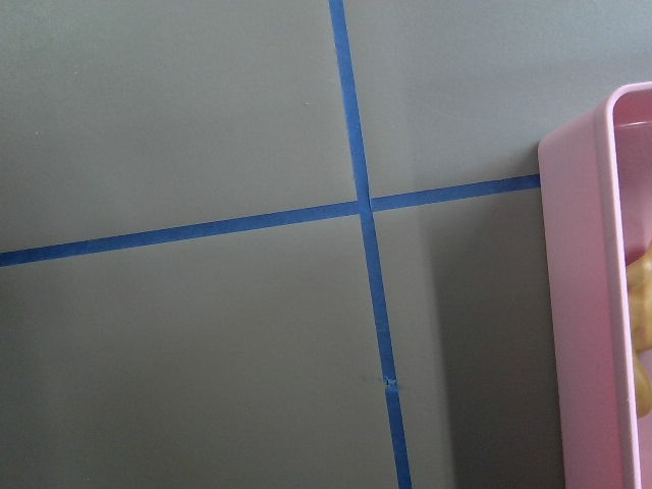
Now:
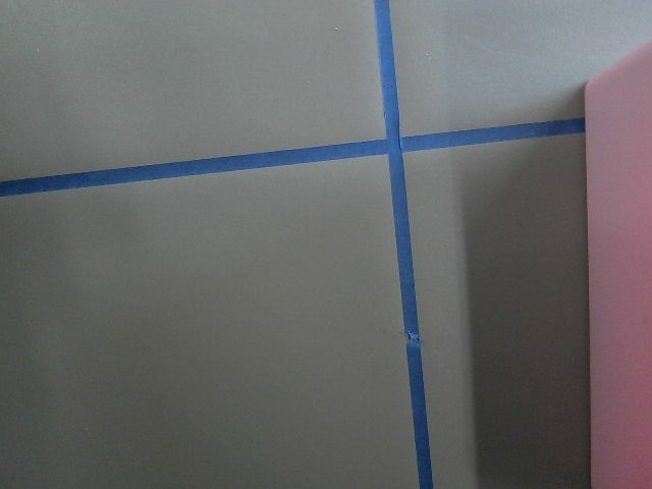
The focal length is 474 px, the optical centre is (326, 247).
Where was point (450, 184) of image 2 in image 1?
[418, 240]
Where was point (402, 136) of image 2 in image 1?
[372, 197]
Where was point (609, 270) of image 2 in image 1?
[567, 317]
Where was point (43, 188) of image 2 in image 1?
[42, 257]
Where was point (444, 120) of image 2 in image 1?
[410, 182]
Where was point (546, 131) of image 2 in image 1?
[504, 188]
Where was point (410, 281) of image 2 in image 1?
[385, 330]
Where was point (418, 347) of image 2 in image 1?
[396, 392]
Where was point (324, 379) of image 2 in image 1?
[309, 425]
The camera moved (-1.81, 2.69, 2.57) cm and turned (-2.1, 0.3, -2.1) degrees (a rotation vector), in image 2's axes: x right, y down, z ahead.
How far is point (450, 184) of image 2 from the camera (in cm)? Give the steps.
In image 1: (418, 240)
Lens distortion: small
Corrected for the turn = (418, 240) rotated by (2.1, -0.3, 2.1) degrees = (416, 226)
Shift in y = 226 - 184 = 42 px
Pixels from centre = 226 - 247 = -21 px
Depth = (focal length * move down - pixels from centre * move ahead) / shift = (474 * 2.69 - (-21) * 2.57) / 42 = (1275.06 - (-53.97)) / 42 = 1329.03 / 42 = 31.6 cm
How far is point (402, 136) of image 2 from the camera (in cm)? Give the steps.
In image 1: (372, 197)
Lens distortion: small
Corrected for the turn = (372, 197) rotated by (2.1, -0.3, 2.1) degrees = (372, 181)
Shift in y = 181 - 136 = 45 px
Pixels from centre = 181 - 247 = -66 px
Depth = (focal length * move down - pixels from centre * move ahead) / shift = (474 * 2.69 - (-66) * 2.57) / 45 = (1275.06 - (-169.62)) / 45 = 1444.68 / 45 = 32.1 cm
